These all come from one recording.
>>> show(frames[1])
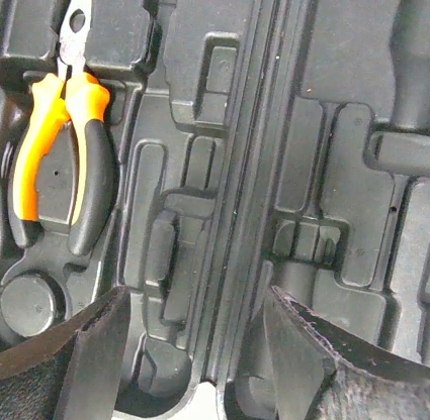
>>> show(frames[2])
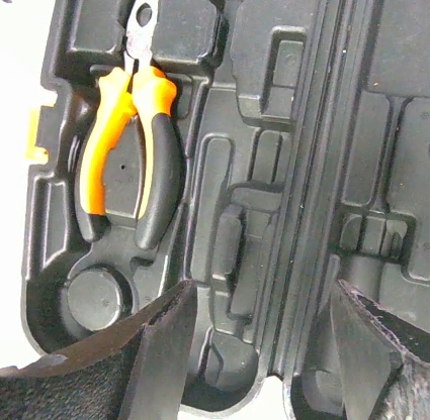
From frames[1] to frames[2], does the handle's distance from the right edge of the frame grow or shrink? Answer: Shrink.
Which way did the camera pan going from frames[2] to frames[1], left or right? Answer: Right.
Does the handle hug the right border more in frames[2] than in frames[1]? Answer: Yes.
